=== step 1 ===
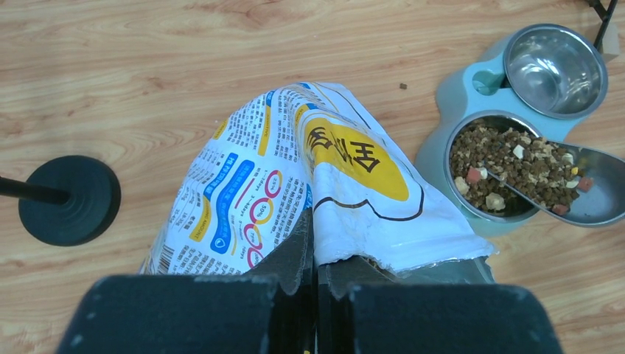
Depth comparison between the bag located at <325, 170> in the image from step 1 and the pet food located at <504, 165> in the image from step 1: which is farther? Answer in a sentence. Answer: The pet food sits farther back.
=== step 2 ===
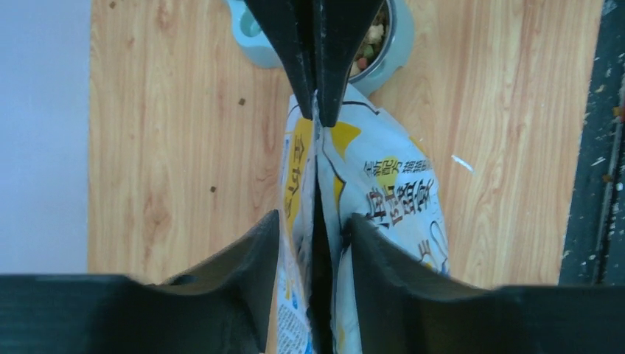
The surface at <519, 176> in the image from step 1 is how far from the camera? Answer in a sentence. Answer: It's roughly 36.2 centimeters from the lens.
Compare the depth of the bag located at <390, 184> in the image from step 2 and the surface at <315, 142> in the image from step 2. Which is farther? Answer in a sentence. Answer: That's the bag located at <390, 184> in the image from step 2.
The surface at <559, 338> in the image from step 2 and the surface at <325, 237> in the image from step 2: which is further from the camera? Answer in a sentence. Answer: The surface at <325, 237> in the image from step 2 is further.
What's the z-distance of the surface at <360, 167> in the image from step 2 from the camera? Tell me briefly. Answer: 16.4 centimeters.
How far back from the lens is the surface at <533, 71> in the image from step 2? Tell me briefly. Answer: Around 34.1 centimeters.
